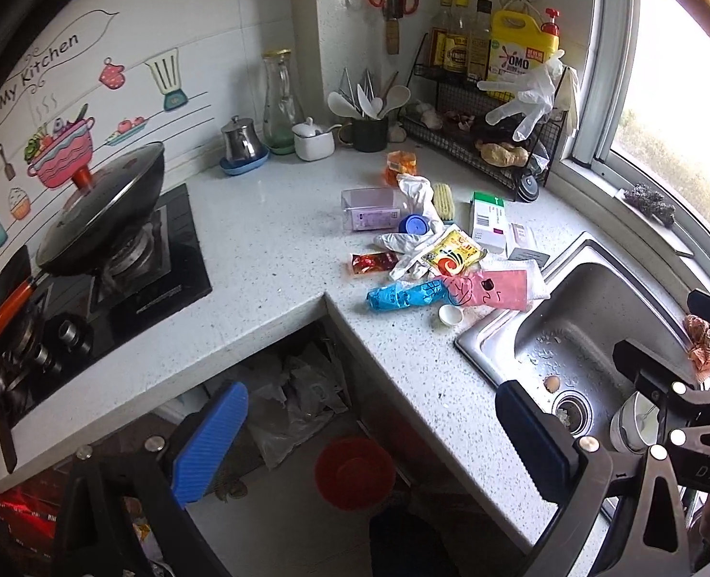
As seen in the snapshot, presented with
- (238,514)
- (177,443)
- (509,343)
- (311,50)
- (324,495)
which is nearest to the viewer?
(177,443)

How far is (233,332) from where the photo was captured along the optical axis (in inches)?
13.18

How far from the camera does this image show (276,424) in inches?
32.36

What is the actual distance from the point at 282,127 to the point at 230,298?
43.7cm

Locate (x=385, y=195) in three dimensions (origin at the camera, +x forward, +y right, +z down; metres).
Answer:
(0.421, 0.044, -0.139)

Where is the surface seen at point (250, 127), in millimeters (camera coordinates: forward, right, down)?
(547, -232, -356)

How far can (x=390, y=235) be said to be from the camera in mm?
396

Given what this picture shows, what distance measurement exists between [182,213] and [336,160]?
341mm

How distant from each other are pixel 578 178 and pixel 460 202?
0.945 ft

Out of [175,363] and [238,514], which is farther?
[238,514]

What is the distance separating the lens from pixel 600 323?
0.423 metres

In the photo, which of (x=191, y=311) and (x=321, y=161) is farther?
(x=321, y=161)

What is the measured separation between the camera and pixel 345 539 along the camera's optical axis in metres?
0.708

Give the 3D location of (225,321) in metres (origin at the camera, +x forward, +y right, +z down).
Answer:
(0.346, -0.165, 0.041)

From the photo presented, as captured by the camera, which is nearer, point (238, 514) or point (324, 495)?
point (324, 495)

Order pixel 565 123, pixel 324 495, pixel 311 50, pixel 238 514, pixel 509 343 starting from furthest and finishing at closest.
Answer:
1. pixel 238 514
2. pixel 324 495
3. pixel 311 50
4. pixel 565 123
5. pixel 509 343

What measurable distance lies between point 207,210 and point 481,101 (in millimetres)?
657

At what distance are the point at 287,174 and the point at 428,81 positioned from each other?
0.446m

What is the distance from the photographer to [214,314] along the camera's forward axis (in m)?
0.353

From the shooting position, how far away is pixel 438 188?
0.463 meters

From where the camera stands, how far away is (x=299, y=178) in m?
0.552

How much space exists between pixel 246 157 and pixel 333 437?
902 mm

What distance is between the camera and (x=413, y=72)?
565 mm
